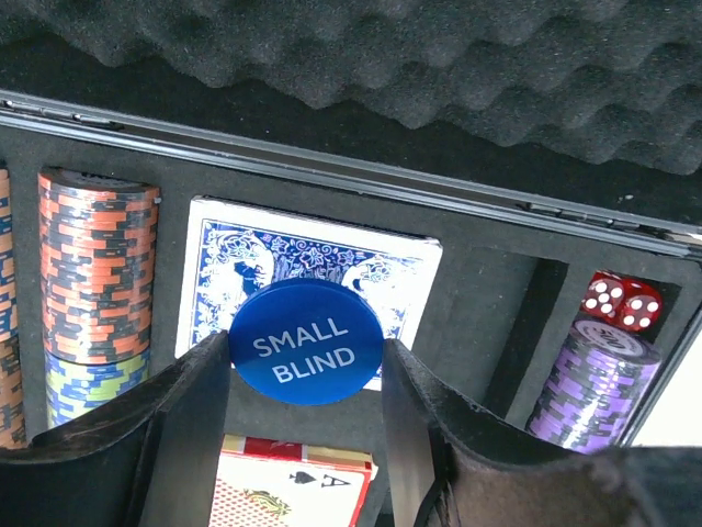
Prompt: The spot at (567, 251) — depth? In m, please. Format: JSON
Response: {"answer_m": 0.181}

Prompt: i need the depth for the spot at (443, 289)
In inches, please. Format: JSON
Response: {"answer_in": 7.2}

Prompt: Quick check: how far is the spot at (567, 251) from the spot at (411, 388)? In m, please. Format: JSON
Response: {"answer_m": 0.112}

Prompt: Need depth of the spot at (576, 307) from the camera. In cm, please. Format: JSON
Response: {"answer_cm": 19.2}

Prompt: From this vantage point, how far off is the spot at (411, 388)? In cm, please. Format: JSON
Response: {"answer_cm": 9.9}

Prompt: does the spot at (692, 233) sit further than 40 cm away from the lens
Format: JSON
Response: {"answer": false}

